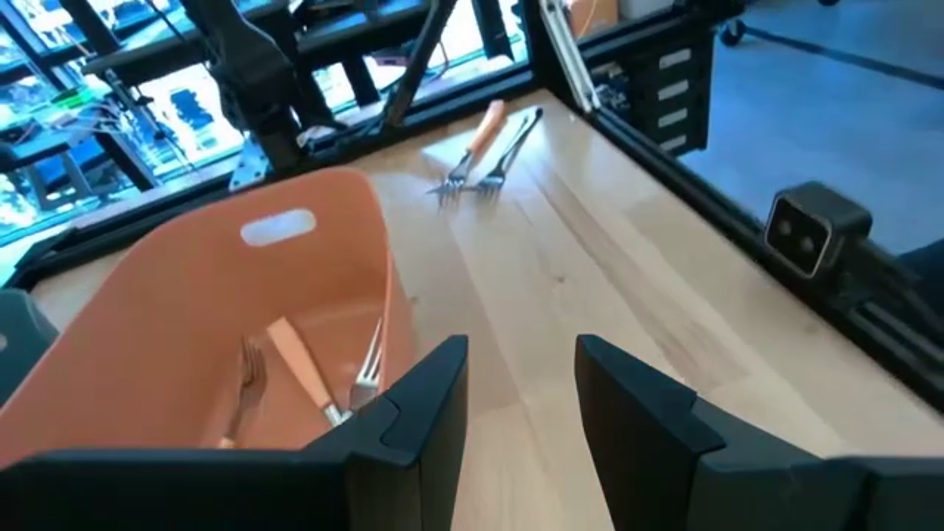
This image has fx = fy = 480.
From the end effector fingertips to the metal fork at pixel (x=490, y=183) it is 403 millimetres.
